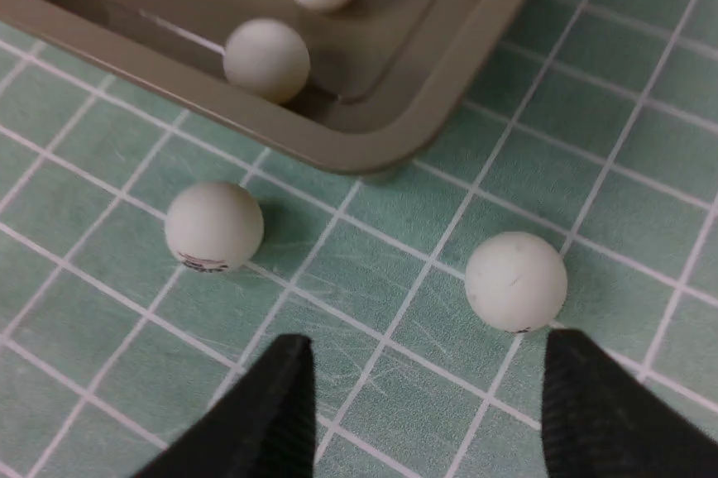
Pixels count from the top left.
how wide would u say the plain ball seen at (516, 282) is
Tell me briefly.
Roughly 1.4 inches.

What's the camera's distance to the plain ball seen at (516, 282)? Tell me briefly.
It's 10.1 inches away.

